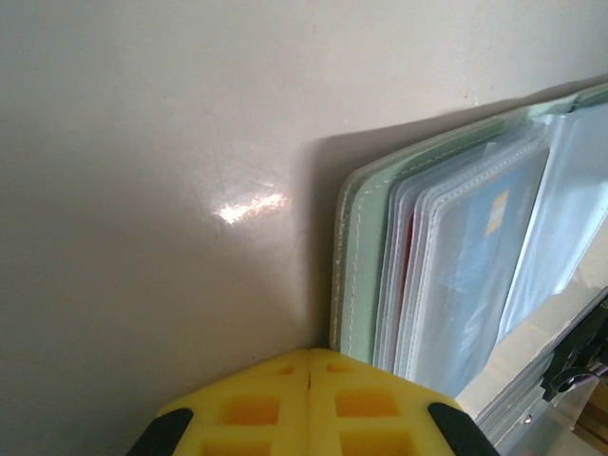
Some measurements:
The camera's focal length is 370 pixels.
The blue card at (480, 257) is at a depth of 10 cm.
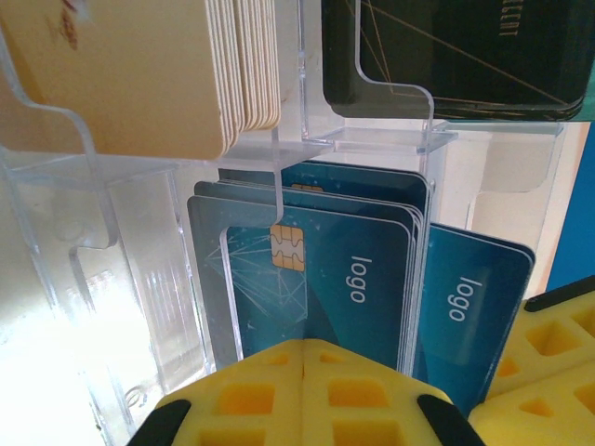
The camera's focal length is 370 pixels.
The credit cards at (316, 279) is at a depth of 8 cm.
